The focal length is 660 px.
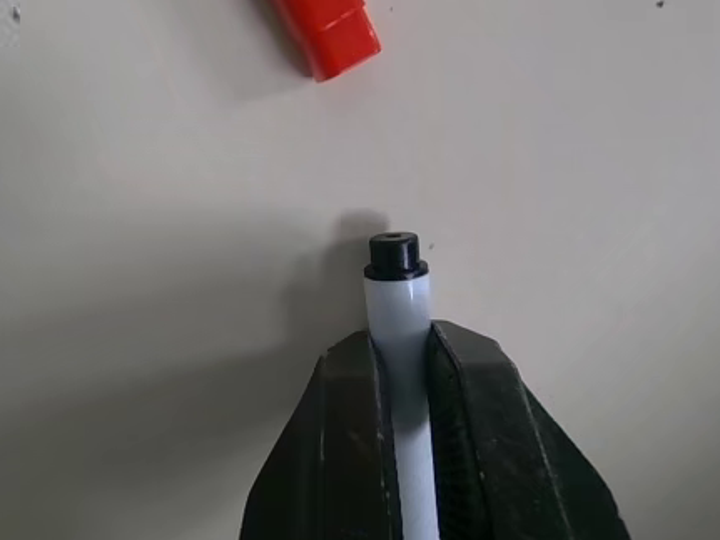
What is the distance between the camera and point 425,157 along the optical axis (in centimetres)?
10.2

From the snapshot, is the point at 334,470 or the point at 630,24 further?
the point at 630,24

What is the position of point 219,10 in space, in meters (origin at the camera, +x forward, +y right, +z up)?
(0.089, -0.019, 0.035)

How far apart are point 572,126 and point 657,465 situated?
0.229ft

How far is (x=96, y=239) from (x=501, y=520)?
6.5 cm

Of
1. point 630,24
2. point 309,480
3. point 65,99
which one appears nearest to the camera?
point 309,480

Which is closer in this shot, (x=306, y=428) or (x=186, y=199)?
(x=306, y=428)

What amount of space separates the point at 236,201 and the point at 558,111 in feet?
0.176

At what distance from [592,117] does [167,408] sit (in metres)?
0.083

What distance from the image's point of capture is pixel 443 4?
9.8cm

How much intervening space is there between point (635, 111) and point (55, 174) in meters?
0.091

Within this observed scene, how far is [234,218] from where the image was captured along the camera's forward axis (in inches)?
3.78

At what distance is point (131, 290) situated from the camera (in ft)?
0.308

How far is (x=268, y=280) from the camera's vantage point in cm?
9.9

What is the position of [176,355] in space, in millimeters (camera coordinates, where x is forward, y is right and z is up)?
(98, -28, -13)

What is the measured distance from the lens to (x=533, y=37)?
103mm

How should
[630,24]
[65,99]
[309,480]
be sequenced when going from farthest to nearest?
[630,24], [65,99], [309,480]

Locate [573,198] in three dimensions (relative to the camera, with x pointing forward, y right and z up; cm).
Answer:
(11.1, 3.6, 1.2)

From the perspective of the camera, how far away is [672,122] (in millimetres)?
114

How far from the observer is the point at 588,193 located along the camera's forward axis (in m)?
0.112

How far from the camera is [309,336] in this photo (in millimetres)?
104

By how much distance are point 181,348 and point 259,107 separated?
0.037 metres
